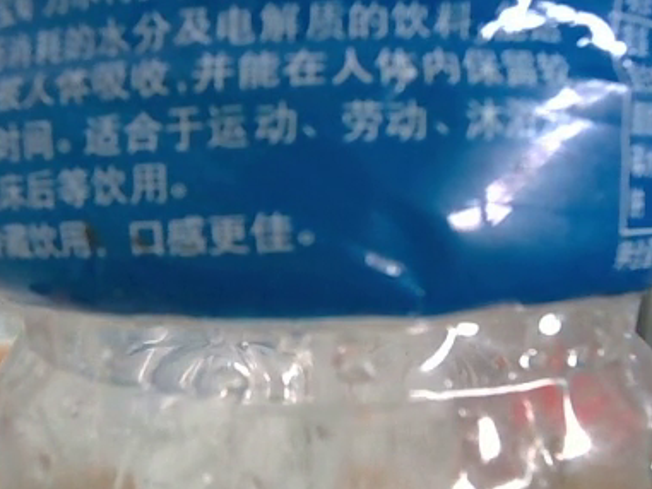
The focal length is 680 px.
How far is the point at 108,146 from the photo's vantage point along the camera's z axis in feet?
0.200

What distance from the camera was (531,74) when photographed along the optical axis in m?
0.063

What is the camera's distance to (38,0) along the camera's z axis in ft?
0.202

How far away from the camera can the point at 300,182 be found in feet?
0.198

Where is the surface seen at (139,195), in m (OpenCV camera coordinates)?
(-0.017, -0.004, 0.061)

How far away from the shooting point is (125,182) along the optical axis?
61 millimetres

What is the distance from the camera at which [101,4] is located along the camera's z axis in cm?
6.0

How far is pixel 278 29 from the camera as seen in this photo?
0.059 meters

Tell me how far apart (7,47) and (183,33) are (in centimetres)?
1.8

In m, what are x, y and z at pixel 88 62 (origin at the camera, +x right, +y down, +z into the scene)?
(-0.022, -0.017, 0.061)

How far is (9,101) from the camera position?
0.063m

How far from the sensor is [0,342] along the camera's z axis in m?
0.379

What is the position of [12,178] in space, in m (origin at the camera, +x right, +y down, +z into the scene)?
(-0.030, -0.006, 0.064)
